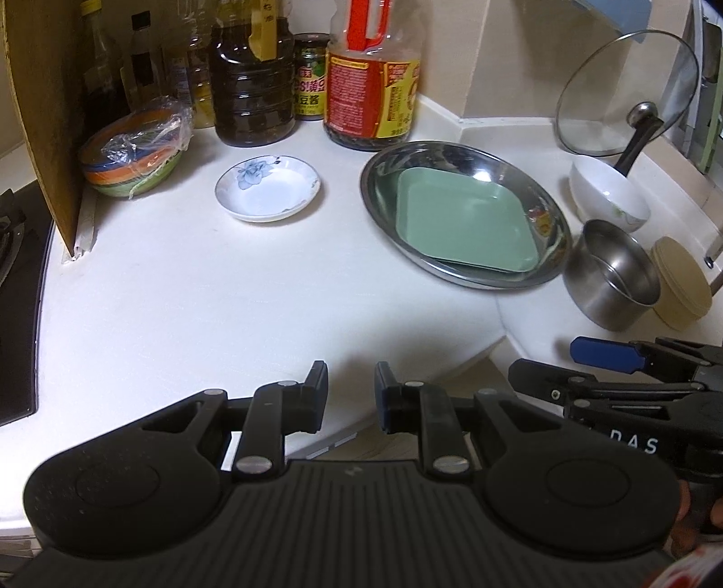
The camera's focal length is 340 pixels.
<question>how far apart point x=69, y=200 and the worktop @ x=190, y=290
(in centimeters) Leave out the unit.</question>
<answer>20.1</answer>
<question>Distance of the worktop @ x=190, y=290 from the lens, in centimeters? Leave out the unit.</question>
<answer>25.6</answer>
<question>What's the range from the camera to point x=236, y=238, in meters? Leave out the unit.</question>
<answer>0.294</answer>
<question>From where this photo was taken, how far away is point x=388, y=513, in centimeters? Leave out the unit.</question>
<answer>4.7</answer>
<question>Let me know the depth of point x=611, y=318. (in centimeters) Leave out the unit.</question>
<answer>24.5</answer>
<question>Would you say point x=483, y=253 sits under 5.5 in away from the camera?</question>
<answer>Nope.</answer>
